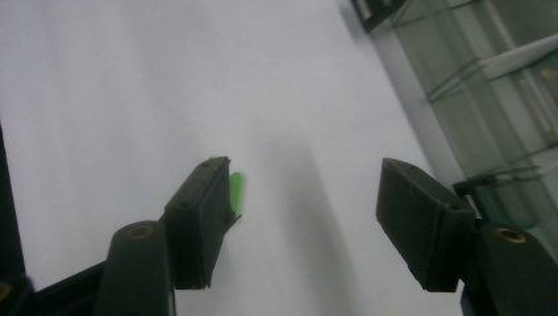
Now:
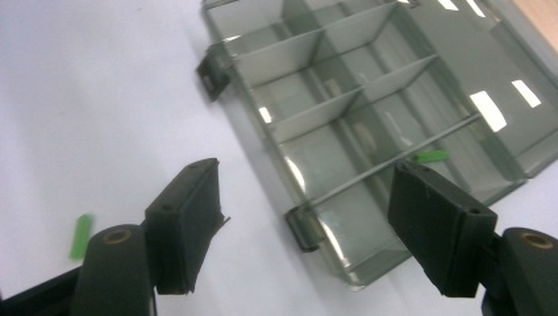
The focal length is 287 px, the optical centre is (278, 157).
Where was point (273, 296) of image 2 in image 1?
hidden
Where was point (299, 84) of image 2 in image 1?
[470, 20]
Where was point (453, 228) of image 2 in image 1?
on the gripper
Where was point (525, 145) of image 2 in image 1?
out of view
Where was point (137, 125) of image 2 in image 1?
[271, 56]
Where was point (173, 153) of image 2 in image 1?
[313, 93]
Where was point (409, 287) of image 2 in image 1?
out of view
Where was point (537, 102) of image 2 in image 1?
out of view
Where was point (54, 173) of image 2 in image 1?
[178, 105]
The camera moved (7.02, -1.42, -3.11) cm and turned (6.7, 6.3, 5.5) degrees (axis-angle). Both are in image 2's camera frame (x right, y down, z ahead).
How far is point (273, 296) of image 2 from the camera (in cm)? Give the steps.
In image 1: hidden, so can't triangulate
Depth by eye ≈ 17.4 cm
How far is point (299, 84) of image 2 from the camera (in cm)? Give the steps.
In image 1: (470, 20)
Lens distortion: small
Corrected for the turn = (470, 20) rotated by (-6.7, -6.3, -5.5) degrees = (409, 52)
Shift in x = 409 - 299 = 110 px
Pixels from centre = 409 - 278 = 131 px
Depth = (focal length × move right - pixels from centre × move ahead) / shift = (287 × 7.02 - 131 × (-3.11)) / 110 = (2014.74 - (-407.41)) / 110 = 2422.15 / 110 = 22.0 cm
